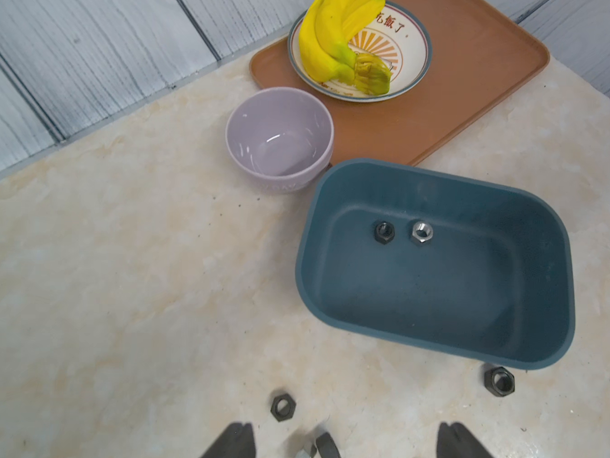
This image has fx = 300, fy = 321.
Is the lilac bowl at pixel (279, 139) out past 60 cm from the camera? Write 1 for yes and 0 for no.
0

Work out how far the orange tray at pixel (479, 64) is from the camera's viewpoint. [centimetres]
44.5

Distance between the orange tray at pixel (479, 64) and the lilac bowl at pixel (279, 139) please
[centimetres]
32.1

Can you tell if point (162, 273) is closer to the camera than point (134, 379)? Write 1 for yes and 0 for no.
0

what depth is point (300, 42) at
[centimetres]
39.8

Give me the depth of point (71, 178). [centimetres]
40.1

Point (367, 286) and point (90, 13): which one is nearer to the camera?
point (367, 286)

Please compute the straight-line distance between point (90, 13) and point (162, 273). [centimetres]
29.3

